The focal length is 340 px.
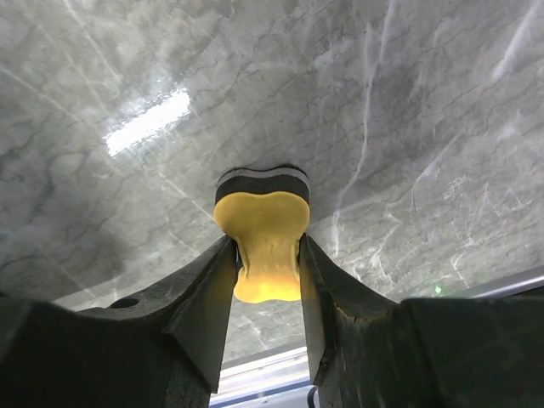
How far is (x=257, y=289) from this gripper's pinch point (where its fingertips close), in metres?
0.023

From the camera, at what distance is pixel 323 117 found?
0.121 m

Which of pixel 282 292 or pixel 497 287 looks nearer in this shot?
pixel 282 292

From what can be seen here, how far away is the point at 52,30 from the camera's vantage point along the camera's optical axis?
0.097 metres

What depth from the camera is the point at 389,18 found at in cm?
10.0

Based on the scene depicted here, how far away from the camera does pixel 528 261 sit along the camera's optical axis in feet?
0.629

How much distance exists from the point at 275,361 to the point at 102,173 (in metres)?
0.202

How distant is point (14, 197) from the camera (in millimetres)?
138

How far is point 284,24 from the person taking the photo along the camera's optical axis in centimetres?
9.9

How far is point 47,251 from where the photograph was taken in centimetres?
16.1

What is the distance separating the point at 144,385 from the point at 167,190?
92 mm

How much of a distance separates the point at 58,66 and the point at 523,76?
6.10 inches

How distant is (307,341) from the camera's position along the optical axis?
0.395 feet

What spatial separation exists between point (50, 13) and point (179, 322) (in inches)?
3.69

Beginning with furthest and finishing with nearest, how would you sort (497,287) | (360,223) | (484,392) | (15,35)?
1. (497,287)
2. (360,223)
3. (15,35)
4. (484,392)

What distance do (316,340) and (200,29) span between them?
9.6 centimetres

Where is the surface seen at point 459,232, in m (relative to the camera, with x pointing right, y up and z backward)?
(0.093, -0.015, -0.170)

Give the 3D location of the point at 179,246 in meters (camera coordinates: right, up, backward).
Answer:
(-0.049, -0.022, -0.165)

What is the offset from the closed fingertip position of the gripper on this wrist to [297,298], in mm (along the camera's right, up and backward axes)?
(14, -28, -12)

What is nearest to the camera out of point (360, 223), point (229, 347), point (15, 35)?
point (15, 35)

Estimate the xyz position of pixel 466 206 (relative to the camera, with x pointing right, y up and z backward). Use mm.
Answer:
(89, -2, -157)

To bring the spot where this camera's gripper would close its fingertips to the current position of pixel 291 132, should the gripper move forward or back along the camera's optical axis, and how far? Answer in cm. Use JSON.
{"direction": "back", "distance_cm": 2.5}

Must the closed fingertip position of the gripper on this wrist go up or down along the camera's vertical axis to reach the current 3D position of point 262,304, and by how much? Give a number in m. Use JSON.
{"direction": "down", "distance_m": 0.044}

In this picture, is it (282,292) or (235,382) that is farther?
(235,382)

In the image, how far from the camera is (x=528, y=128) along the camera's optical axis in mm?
130

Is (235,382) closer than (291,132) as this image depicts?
No
